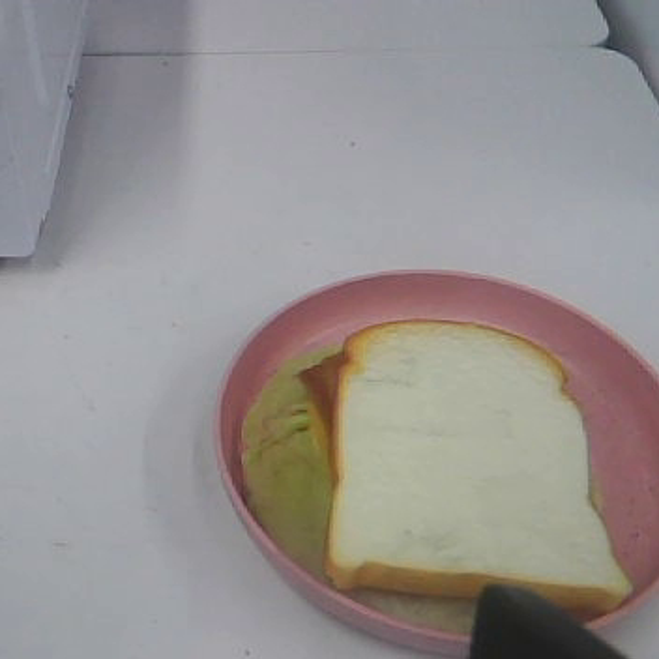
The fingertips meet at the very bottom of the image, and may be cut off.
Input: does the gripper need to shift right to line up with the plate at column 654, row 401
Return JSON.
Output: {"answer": true}
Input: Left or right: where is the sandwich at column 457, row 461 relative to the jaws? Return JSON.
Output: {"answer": "right"}
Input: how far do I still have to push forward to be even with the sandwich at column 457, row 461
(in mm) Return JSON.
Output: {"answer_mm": 243}
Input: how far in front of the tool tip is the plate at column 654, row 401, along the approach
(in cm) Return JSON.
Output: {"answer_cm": 30.0}
